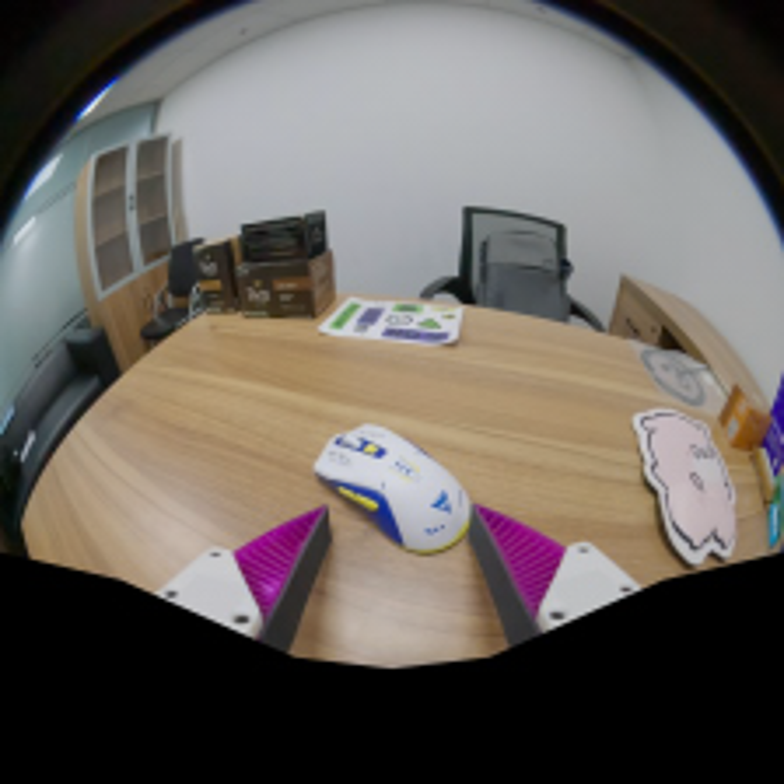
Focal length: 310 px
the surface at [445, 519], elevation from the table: 0.017 m
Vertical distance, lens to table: 0.196 m
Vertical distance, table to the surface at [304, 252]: 0.111 m
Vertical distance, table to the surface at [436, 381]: 0.000 m
